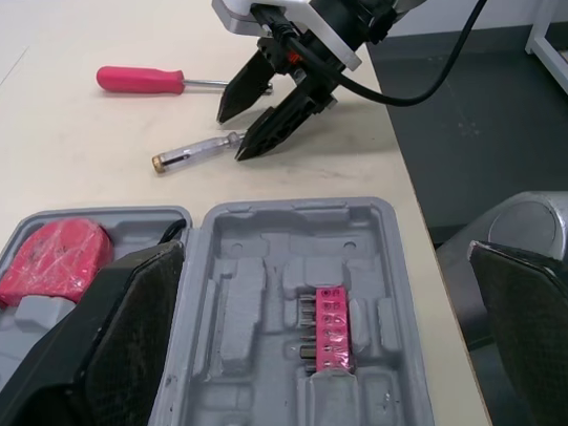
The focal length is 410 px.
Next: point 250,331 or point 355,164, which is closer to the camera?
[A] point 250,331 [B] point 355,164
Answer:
[A]
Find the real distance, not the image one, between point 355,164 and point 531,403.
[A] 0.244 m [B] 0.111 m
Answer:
[A]
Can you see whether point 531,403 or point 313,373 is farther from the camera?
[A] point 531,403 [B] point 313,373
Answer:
[B]
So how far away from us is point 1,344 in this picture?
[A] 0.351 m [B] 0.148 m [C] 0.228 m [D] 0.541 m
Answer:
[C]
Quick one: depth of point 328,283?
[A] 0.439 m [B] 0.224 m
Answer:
[B]
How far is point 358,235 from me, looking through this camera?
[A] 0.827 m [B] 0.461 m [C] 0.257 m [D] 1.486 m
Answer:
[C]
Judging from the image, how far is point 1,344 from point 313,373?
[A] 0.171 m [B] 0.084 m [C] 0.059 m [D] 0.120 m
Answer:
[A]
